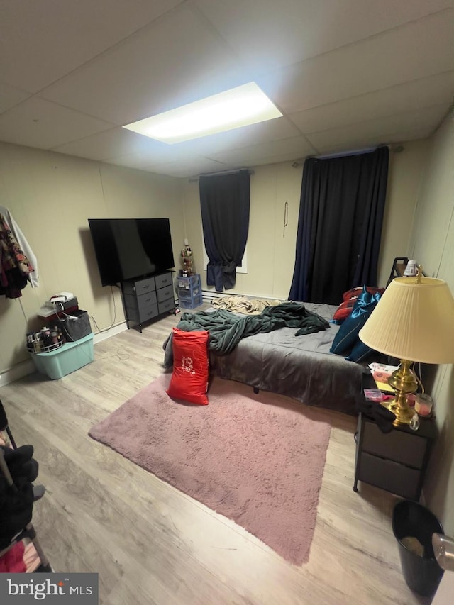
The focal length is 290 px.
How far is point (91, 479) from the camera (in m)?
1.481
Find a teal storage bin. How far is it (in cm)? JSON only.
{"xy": [65, 358], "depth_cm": 227.0}
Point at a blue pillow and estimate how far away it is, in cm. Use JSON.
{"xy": [355, 323], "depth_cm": 172.3}
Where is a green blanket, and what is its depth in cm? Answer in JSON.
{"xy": [247, 325], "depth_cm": 212.5}
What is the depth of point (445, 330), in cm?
100.7
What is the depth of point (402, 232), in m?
2.594
